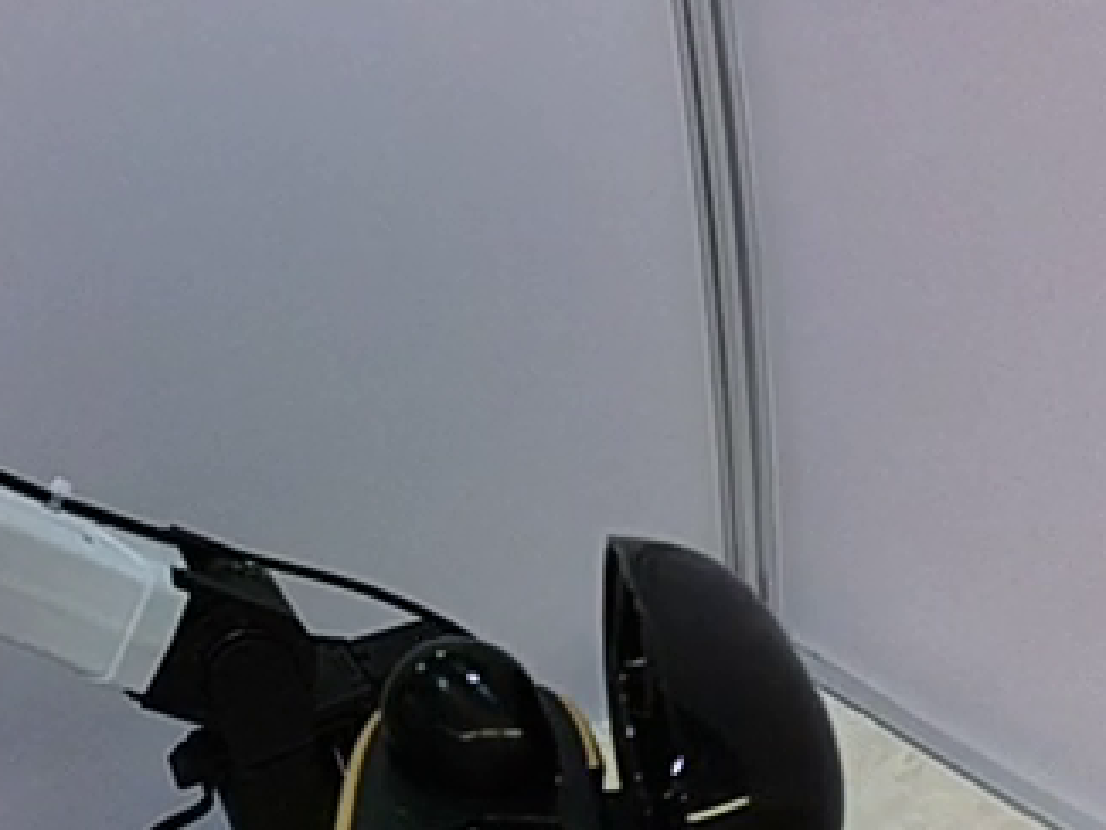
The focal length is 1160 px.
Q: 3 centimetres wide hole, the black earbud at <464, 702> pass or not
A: yep
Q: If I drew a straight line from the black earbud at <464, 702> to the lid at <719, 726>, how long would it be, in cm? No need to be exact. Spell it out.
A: two centimetres
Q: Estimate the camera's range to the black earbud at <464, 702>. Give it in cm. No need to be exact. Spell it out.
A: ten centimetres
